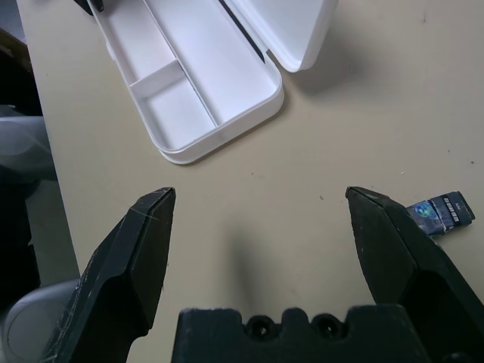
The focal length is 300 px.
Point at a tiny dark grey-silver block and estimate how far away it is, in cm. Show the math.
Position in the image: (440, 212)
Opposite edges: (434, 197), (448, 231)
Size in the image = √((448 − 434)² + (231 − 197)²) = 37 px
True size ≈ 1.6 cm
Depth = focal length × true size / size in the image = 300 × 1.6 / 37 = 13.0 cm
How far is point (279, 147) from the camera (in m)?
0.17
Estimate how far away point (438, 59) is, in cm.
17.1
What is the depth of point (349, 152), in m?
0.16
